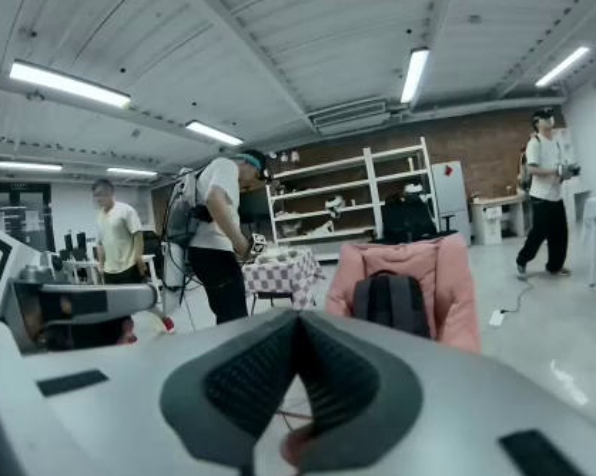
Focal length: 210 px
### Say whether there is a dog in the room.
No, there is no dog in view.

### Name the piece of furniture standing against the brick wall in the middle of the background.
White shelving unit

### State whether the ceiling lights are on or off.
On

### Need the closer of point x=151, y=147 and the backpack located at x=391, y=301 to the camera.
the backpack located at x=391, y=301

